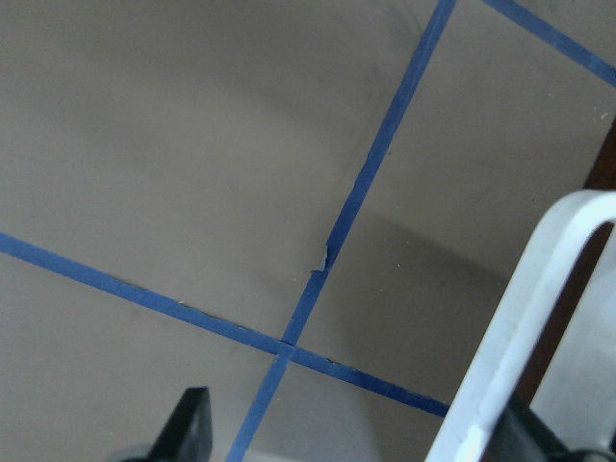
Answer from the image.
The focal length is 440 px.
the point at x=573, y=361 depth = 7.4 inches
range the point at x=261, y=346 to the point at x=314, y=96 = 6.0 inches
depth of the point at x=314, y=250 = 10.6 inches
the point at x=516, y=251 range from camera = 11.5 inches
the point at x=314, y=250 → the point at x=451, y=138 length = 4.3 inches
